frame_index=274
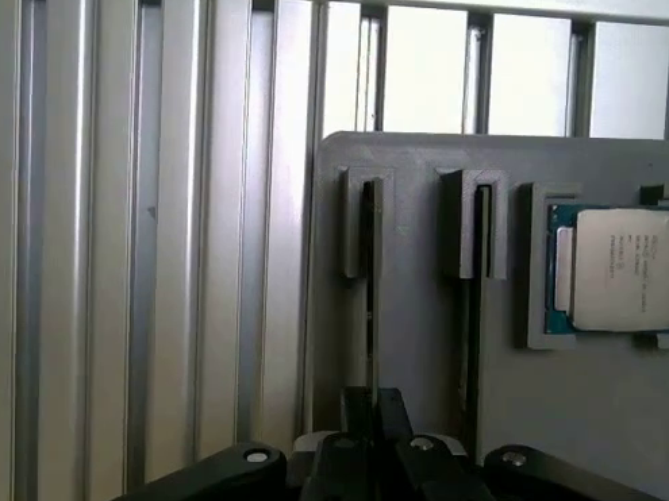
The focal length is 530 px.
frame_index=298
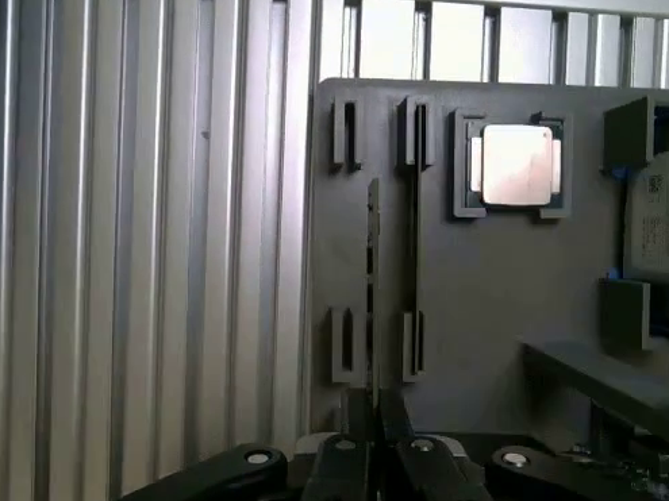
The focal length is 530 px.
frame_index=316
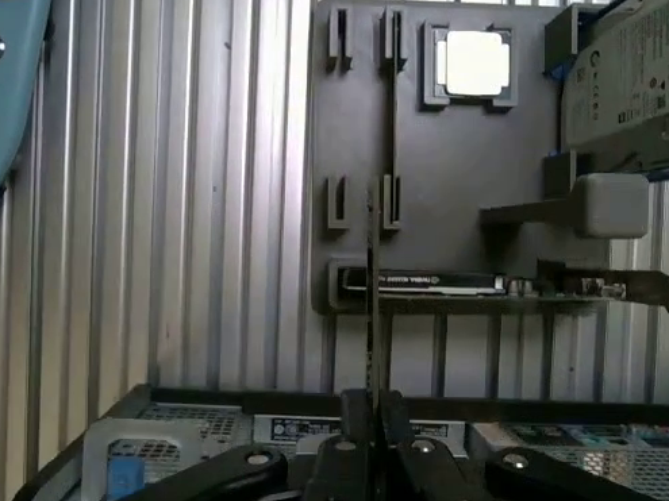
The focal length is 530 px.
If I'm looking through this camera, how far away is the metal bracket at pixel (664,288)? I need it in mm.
261
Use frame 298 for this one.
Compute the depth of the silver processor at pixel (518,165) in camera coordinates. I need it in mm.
280
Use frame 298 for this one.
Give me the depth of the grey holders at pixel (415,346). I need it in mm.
272
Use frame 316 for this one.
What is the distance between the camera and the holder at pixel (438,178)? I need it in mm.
368
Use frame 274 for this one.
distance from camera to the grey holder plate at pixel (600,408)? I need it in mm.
197
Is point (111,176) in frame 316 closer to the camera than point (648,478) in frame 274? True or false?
false
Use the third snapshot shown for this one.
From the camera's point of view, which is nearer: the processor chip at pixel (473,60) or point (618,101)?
point (618,101)
